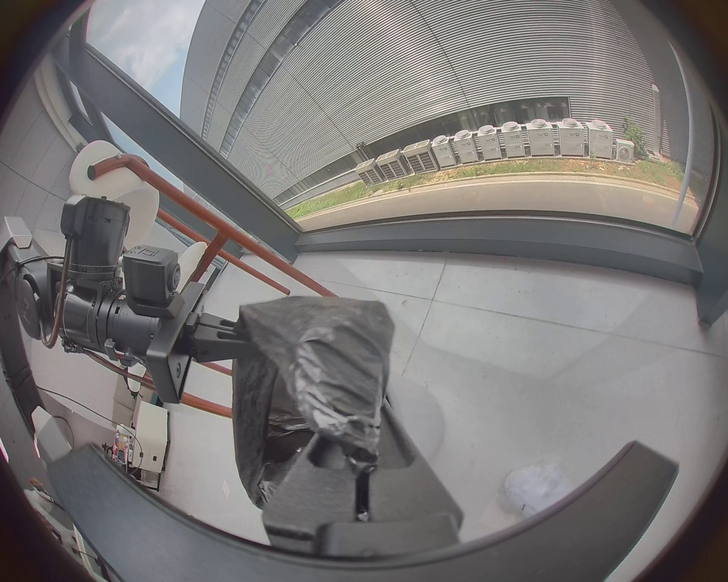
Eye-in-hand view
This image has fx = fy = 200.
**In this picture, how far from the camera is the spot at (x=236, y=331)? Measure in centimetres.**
Approximately 14 centimetres.

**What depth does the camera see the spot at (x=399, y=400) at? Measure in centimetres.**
Approximately 37 centimetres.

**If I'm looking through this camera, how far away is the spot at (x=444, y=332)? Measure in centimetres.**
Approximately 39 centimetres.

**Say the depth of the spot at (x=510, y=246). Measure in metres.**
Approximately 0.36 metres.

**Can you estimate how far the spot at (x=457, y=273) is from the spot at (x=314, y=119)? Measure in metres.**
Approximately 0.52 metres.

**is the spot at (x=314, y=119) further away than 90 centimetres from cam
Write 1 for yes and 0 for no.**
0

